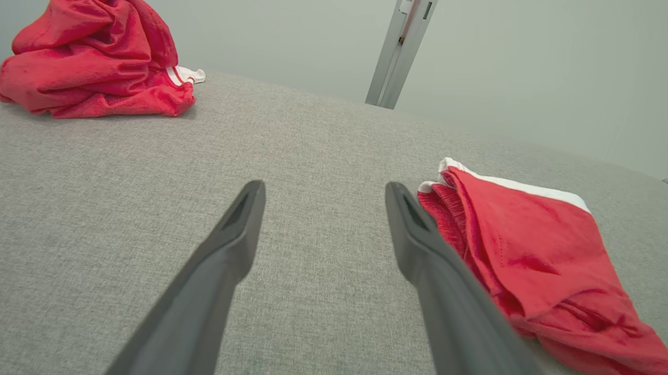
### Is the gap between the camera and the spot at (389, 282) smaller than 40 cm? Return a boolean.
True

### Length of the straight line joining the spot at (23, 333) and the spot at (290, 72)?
Approximately 70.3 cm.

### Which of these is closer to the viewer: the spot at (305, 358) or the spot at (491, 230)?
The spot at (305, 358).

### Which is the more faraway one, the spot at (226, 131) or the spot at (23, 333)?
The spot at (226, 131).

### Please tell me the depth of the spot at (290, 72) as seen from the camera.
Approximately 73.7 cm.

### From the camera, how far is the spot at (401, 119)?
Approximately 43.8 cm.

